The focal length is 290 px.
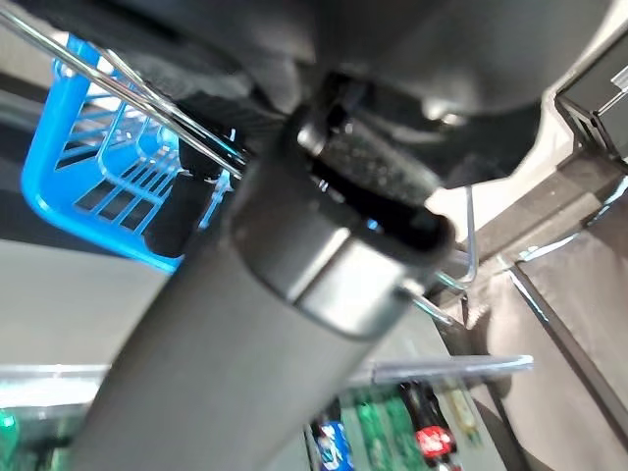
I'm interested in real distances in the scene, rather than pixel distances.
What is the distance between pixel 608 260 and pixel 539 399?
0.586 m

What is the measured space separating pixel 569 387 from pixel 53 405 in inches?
58.38

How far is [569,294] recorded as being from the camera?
1.116 metres

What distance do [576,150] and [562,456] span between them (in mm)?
1101

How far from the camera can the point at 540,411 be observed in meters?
1.119

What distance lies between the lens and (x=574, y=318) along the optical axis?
109.0 centimetres

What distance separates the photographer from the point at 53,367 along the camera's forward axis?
0.323m

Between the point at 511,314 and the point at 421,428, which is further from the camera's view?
the point at 511,314

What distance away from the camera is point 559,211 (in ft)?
3.446

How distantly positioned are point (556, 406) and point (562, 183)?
82.6 centimetres

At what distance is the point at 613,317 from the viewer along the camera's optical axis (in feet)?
3.314

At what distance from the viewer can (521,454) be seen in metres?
1.128

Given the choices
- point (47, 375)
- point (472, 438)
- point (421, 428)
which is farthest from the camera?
point (472, 438)

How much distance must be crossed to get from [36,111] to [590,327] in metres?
1.639

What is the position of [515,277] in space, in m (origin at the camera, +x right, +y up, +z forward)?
(0.849, -0.121, 1.247)

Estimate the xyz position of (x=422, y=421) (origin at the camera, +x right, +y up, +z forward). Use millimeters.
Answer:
(233, -378, 641)

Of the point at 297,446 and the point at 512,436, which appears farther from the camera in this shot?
the point at 512,436

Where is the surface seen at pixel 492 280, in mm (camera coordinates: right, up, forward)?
(790, -141, 1317)

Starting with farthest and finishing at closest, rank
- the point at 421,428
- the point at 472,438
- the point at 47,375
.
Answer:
the point at 472,438
the point at 421,428
the point at 47,375

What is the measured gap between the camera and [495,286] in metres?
1.303

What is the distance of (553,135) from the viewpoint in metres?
0.951

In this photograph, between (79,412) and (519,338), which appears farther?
(519,338)

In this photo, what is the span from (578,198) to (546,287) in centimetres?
36.4
